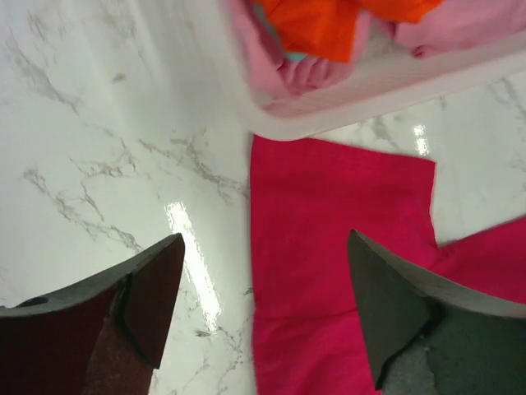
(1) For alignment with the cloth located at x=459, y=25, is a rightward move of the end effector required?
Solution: Yes.
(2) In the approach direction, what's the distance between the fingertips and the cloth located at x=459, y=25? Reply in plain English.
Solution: The remaining forward travel before the fingers are even with the cloth located at x=459, y=25 is 0.191m.
